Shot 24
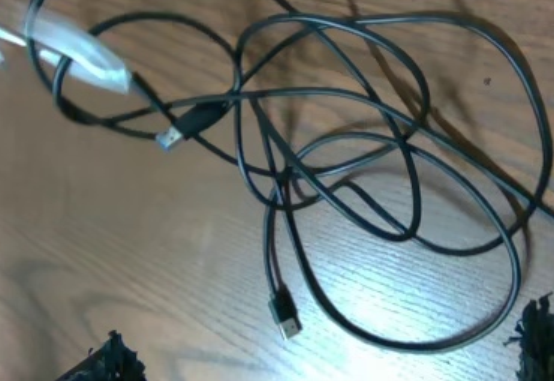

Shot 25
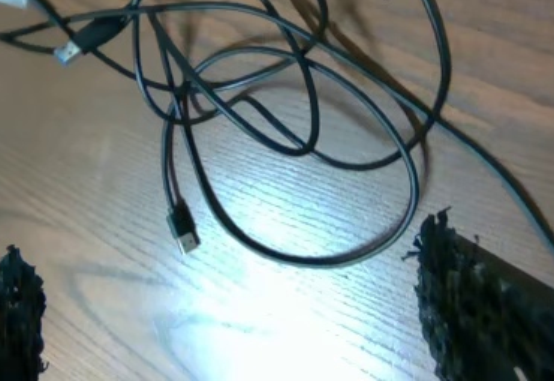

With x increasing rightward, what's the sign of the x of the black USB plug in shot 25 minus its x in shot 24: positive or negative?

Negative

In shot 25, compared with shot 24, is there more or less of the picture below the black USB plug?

More

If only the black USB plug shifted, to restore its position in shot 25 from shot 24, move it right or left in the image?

Left

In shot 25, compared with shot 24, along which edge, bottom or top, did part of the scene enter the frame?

Bottom

